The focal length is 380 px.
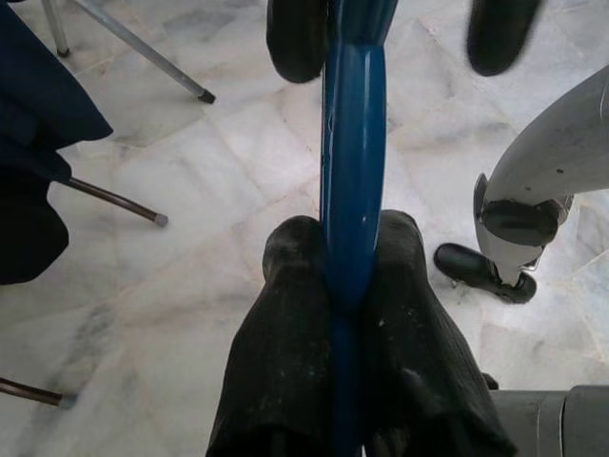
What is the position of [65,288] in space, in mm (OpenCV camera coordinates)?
(-541, 129, 853)

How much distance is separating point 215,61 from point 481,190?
787mm

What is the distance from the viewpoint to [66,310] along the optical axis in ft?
2.75

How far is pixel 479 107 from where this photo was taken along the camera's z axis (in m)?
0.86

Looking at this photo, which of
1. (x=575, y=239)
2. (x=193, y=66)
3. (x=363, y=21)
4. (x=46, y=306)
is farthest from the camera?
(x=193, y=66)

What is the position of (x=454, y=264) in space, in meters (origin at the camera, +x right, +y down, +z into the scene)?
(0.285, 0.065, 0.743)

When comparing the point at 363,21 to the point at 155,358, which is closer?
the point at 363,21

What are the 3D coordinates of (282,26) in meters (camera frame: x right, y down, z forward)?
(-0.005, -0.044, 0.082)

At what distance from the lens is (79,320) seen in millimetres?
826

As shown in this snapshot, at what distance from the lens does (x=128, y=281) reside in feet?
2.74

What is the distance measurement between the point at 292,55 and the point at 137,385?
2.731 feet

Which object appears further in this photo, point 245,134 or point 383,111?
point 245,134

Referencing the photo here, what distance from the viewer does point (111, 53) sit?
1028 mm

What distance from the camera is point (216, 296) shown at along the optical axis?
0.80m

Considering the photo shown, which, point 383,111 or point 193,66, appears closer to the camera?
point 383,111

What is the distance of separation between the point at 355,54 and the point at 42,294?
3.314ft

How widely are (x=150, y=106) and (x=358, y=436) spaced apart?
3.407ft

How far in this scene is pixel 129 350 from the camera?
0.79m

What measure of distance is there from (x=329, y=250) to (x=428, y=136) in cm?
84.3

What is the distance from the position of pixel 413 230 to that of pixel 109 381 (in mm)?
863

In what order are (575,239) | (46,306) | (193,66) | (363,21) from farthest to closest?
1. (193,66)
2. (46,306)
3. (575,239)
4. (363,21)

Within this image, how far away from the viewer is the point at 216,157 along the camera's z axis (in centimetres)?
89.3

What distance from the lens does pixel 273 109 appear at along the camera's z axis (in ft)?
3.00
